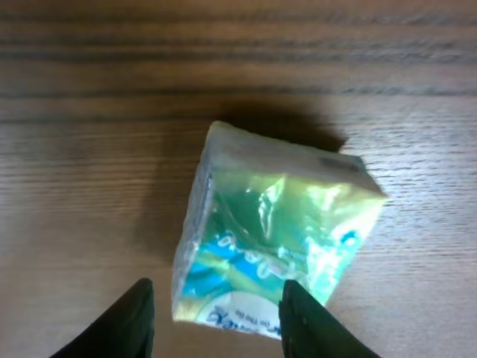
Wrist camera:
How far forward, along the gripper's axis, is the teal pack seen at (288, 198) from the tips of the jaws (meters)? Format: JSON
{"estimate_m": 0.010}
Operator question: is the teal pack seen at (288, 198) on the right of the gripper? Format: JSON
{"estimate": true}
